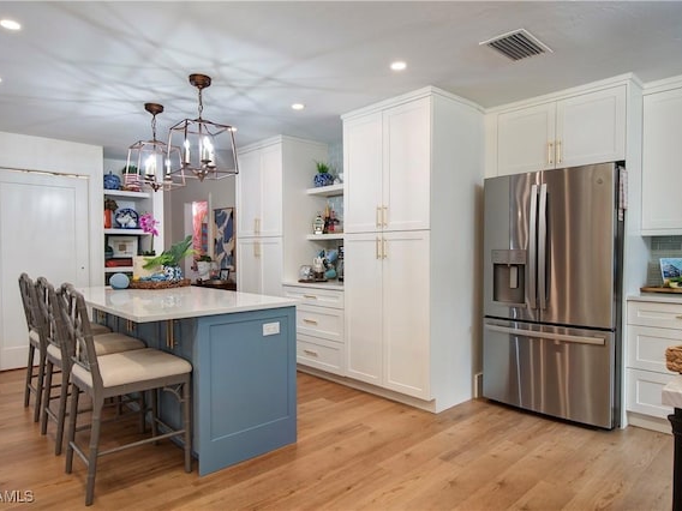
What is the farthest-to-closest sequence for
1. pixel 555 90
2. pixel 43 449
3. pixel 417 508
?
pixel 555 90 → pixel 43 449 → pixel 417 508

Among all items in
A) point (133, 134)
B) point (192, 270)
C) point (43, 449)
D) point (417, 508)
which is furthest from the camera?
point (192, 270)

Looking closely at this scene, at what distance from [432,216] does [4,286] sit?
4168mm

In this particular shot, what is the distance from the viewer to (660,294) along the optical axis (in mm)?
3086

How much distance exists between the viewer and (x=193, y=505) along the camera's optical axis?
2083mm

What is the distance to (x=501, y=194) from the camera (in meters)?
3.35

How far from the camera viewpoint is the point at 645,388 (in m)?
2.96

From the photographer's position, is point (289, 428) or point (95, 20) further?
point (289, 428)

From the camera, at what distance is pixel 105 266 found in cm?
505

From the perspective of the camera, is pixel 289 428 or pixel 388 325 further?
pixel 388 325

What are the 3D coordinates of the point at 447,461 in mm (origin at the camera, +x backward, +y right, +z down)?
(-2544, 600, 1163)

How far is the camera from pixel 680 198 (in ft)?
9.92

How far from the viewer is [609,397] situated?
2.89 meters

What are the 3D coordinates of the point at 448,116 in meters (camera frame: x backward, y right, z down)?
(-3.35, 0.80, -1.03)

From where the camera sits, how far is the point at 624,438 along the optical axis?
112 inches

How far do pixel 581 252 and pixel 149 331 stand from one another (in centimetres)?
290

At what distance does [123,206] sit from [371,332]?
376 cm

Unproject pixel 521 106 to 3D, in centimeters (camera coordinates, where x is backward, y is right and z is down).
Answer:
(-349, 140, -116)

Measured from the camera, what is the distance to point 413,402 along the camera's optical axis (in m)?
3.40

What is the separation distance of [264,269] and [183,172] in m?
1.85

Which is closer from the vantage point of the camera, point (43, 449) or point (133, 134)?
point (43, 449)

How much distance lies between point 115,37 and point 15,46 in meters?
0.63

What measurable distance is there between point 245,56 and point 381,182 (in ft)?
4.65
